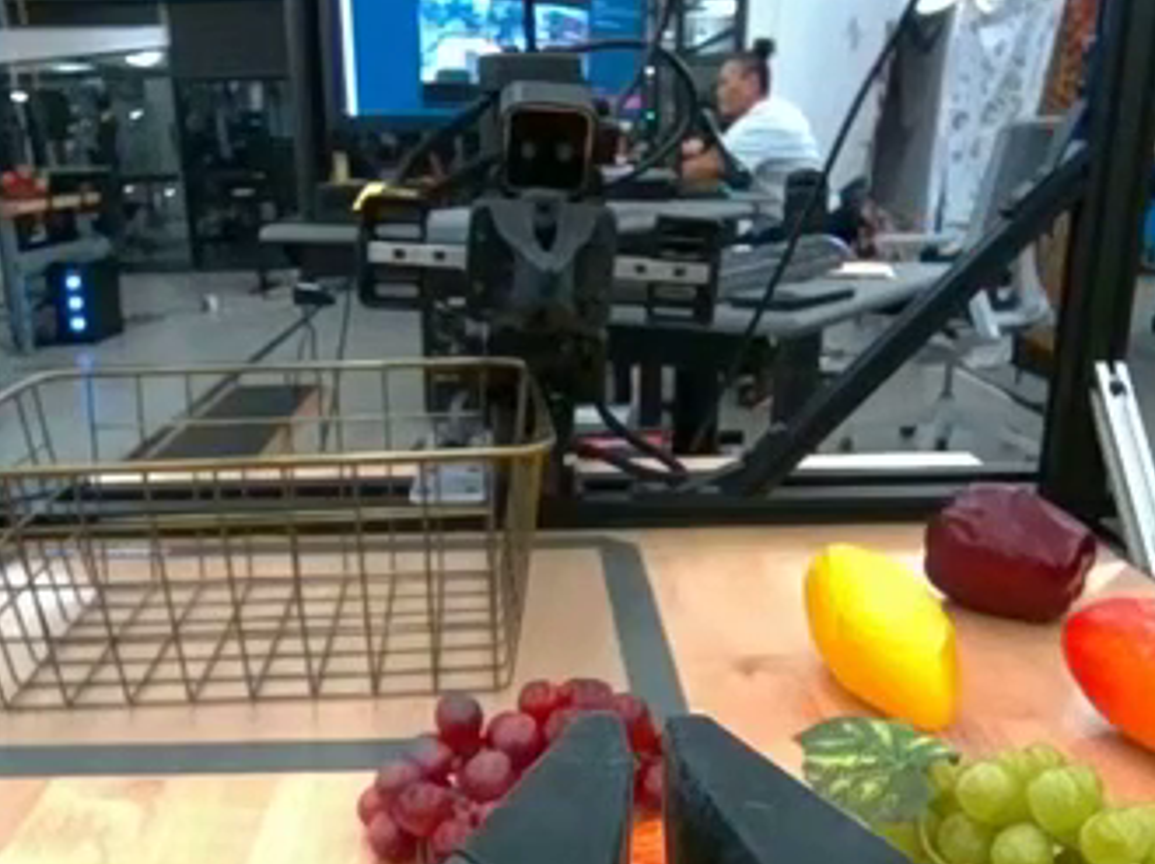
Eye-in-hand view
Is it the yellow mango at pixel 883,627 or the dark red fruit at pixel 456,708 that's closer to the camera? Format: JSON
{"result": "dark red fruit"}
To grasp the yellow mango at pixel 883,627, what opening width is needed (cm)? Format: JSON
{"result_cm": 5.7}
